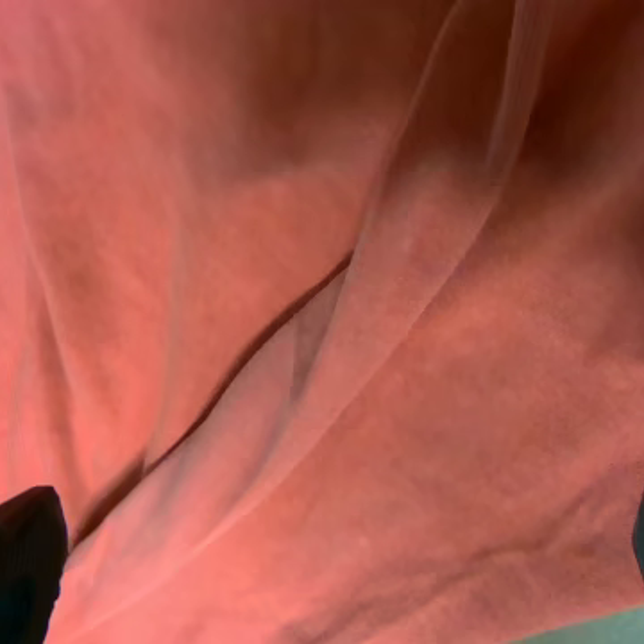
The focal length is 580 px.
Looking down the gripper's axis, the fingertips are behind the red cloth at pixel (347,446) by 7 centimetres.
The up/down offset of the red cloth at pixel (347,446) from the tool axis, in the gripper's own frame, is 3 centimetres down.
